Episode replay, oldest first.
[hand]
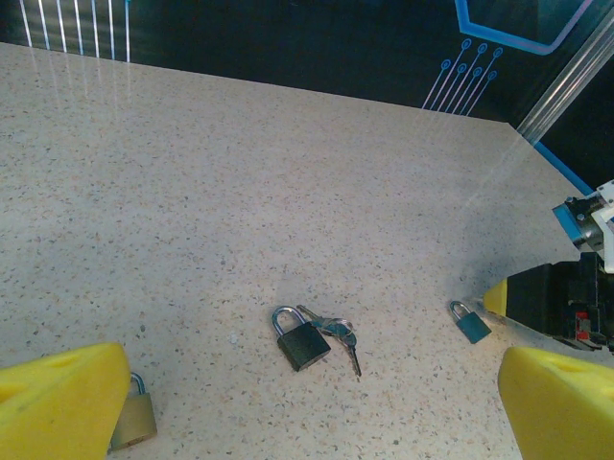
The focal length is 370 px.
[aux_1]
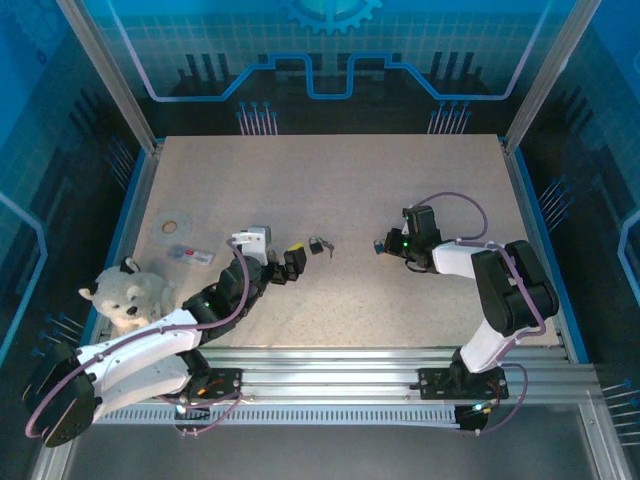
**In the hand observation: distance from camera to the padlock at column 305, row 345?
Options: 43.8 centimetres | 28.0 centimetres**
28.0 centimetres

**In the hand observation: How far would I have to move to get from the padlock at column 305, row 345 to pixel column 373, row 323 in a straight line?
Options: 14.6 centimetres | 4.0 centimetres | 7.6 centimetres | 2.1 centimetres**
7.6 centimetres

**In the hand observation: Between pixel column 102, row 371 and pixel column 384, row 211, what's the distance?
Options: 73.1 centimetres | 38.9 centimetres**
38.9 centimetres

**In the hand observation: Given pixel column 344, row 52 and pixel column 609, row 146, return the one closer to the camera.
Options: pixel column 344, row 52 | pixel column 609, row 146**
pixel column 344, row 52

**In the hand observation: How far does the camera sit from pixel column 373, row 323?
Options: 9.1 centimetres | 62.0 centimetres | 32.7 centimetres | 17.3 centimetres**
32.7 centimetres

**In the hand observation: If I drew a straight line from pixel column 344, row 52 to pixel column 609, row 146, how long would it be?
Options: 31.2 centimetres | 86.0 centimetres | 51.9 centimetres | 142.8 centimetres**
51.9 centimetres

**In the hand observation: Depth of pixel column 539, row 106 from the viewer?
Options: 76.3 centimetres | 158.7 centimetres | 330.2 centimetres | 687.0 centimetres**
76.3 centimetres

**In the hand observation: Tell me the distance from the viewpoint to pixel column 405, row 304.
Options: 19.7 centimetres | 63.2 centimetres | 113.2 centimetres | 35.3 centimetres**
35.3 centimetres

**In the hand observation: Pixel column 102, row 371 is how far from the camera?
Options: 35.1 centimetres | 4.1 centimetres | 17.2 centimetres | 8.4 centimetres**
8.4 centimetres

